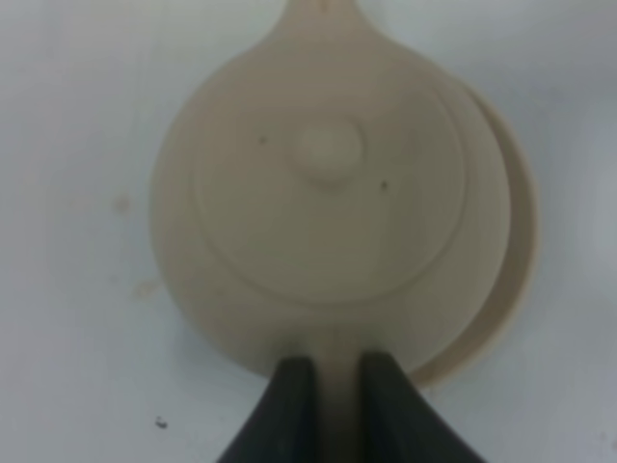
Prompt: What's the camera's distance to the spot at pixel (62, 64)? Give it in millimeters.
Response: I'd estimate 221 millimeters.

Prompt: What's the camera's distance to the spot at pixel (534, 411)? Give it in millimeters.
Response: I'd estimate 181 millimeters.

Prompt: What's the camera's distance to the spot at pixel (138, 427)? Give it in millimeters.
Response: I'd estimate 193 millimeters.

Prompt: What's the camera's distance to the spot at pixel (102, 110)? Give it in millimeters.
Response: I'd estimate 215 millimeters.

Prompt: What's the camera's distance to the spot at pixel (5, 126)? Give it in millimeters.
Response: I'd estimate 220 millimeters.

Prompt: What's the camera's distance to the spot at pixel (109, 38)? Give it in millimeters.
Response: I'd estimate 221 millimeters.

